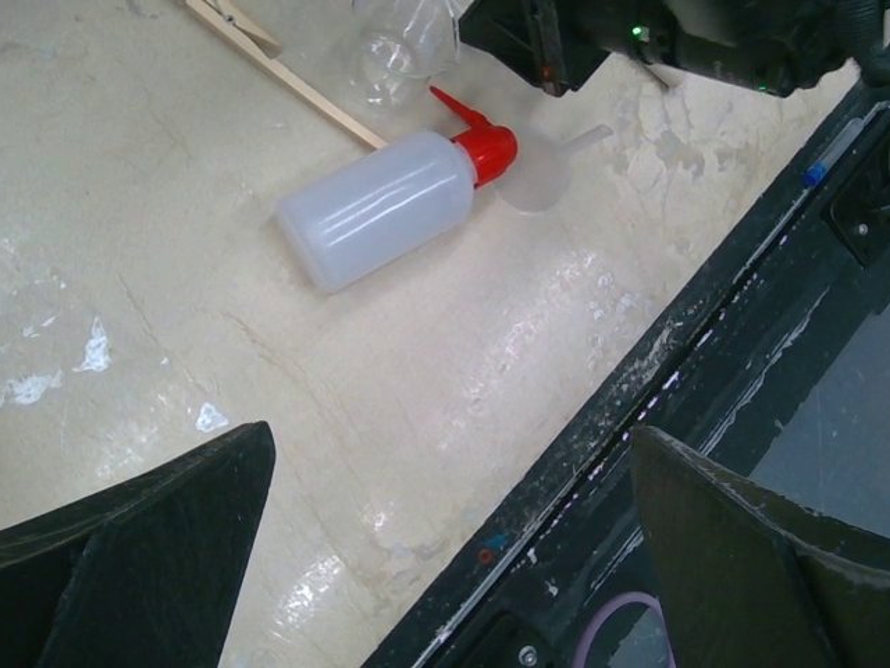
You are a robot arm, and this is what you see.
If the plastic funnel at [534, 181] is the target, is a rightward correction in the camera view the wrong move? No
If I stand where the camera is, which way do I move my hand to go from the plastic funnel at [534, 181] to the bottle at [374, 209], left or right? Left
